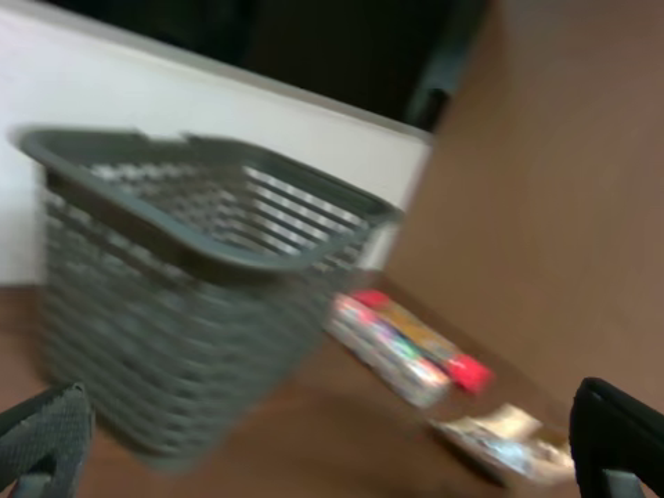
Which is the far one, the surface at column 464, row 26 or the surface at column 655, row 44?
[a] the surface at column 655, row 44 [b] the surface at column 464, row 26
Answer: b
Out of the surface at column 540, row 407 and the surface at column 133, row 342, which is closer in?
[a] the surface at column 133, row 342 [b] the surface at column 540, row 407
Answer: a
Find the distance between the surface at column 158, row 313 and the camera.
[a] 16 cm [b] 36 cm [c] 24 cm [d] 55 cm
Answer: b
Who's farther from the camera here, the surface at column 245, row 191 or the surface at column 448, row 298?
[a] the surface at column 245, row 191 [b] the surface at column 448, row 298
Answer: b
